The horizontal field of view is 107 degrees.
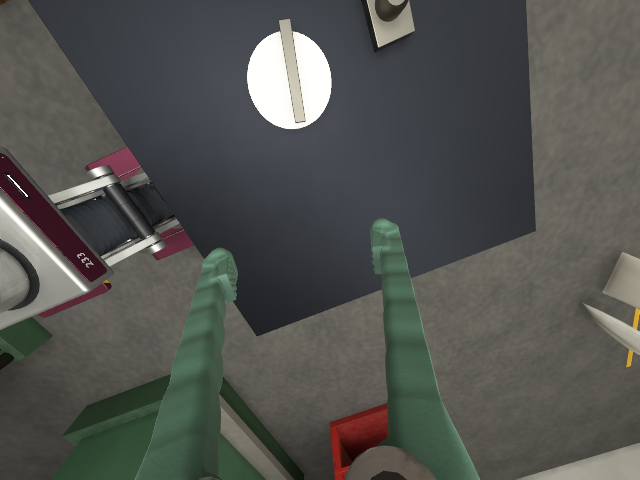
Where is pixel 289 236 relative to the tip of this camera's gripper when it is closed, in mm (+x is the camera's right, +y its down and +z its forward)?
(-72, -16, 487)

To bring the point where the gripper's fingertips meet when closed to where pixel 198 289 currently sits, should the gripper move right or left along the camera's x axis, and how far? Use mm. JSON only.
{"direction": "left", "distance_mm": 52}

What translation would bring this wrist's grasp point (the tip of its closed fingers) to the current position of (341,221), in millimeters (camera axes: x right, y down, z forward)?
(71, -57, 482)

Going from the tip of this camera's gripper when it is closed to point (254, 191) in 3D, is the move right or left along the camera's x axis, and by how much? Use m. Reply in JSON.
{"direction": "left", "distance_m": 0.154}

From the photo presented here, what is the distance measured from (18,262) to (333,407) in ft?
7.654

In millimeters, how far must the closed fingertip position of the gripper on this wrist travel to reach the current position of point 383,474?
137

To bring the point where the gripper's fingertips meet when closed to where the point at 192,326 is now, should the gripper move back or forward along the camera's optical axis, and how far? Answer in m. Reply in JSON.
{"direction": "back", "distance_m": 0.077}

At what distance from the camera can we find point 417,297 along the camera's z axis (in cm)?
174.1

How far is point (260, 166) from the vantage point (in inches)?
23.08

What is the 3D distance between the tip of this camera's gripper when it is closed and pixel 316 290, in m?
0.579

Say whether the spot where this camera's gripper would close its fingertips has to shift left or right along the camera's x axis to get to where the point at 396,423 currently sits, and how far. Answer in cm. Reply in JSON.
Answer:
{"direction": "right", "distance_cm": 2.9}

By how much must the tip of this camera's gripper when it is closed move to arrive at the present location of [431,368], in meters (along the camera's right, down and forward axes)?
(0.041, 0.027, -0.111)

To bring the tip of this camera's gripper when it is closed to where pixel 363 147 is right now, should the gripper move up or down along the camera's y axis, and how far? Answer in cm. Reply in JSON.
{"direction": "up", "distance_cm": 23.3}

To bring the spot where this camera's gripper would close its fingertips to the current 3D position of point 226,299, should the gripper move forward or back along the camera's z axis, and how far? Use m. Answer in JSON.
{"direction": "back", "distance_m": 0.036}

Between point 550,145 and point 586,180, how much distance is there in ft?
1.246

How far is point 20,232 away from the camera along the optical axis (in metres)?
0.420

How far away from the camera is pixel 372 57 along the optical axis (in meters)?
0.519

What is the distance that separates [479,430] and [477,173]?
9.920 ft

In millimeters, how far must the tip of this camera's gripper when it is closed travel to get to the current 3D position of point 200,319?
87

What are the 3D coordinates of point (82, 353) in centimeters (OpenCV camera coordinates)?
(-170.0, 81.2, 171.2)
